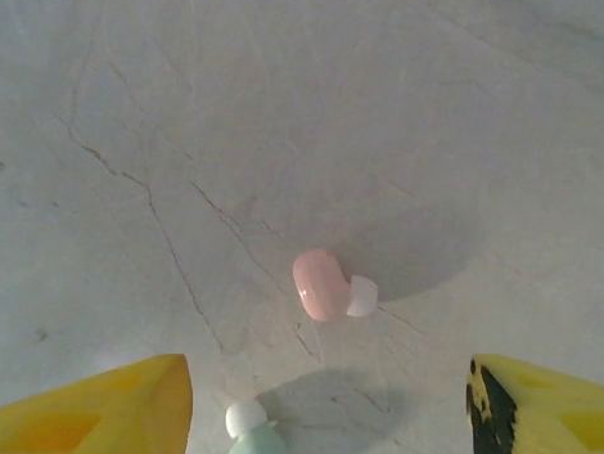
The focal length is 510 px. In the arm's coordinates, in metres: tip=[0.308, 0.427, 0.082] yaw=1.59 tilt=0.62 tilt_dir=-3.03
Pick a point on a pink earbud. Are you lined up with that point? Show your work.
Pink earbud: at (330, 297)
Going straight down, the gripper lands at: (341, 336)
Error right in the image: about -0.003 m
Error up in the image: about 0.012 m
Image right, in the arm's axes = (cos(yaw), sin(yaw)) = (cos(1.59), sin(1.59)) = (-0.019, 1.000)
Image up, in the arm's axes = (-sin(yaw), cos(yaw)) = (-1.000, -0.019)
Move = error right * image right + error up * image up = -0.003 * (-0.019, 1.000) + 0.012 * (-1.000, -0.019) = (-0.012, -0.003) m
Goal = tip + move = (0.308, 0.427) + (-0.012, -0.003) = (0.296, 0.424) m
Distance to move = sqrt((-0.012)^2 + (-0.003)^2) = 0.012 m
Lined up (within 0.02 m)? 0.012 < 0.02, so yes
